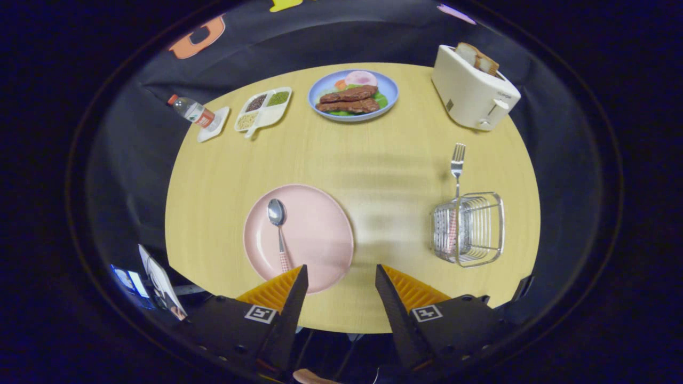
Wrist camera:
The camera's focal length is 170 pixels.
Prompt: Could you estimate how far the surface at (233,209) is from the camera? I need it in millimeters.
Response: Approximately 323 mm

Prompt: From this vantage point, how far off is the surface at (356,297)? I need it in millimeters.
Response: Approximately 253 mm

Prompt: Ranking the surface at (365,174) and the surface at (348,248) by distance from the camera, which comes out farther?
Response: The surface at (365,174)

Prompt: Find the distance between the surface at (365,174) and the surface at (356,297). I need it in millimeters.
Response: Approximately 255 mm

